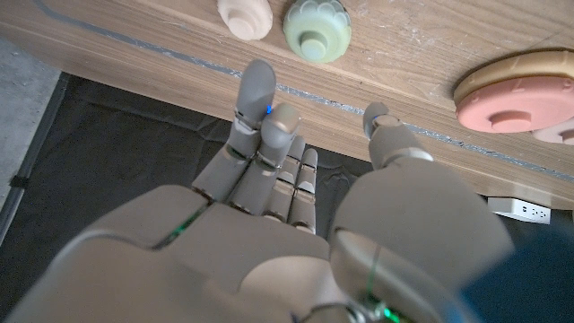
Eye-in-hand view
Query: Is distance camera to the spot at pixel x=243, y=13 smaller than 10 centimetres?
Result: no
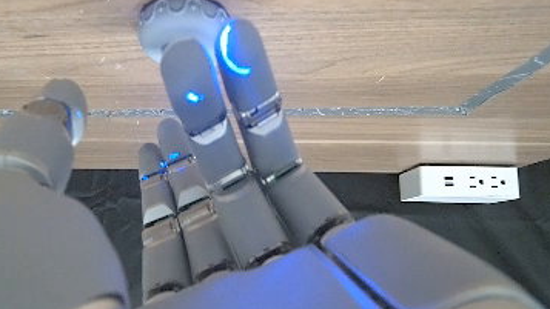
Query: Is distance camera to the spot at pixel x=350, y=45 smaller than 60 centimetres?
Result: yes
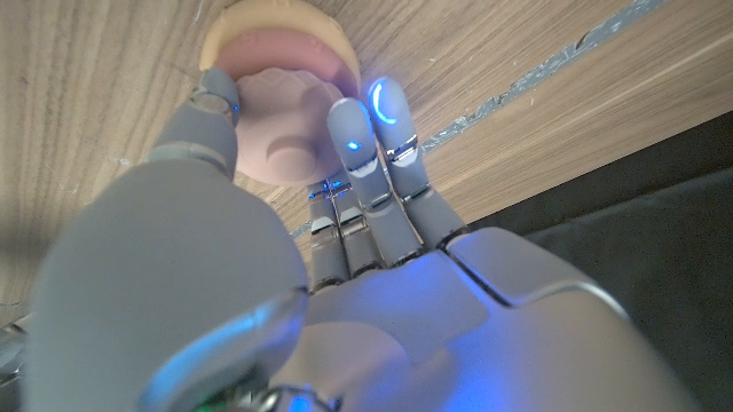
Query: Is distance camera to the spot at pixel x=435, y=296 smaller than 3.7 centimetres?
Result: no
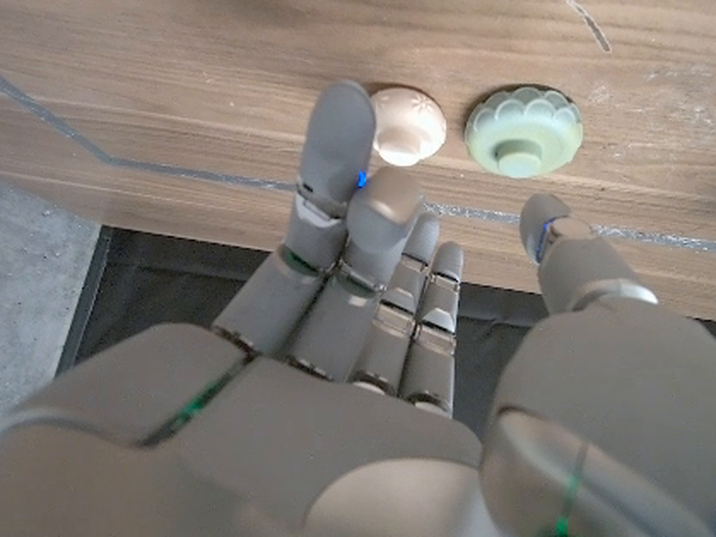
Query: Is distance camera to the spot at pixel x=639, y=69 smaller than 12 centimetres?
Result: no
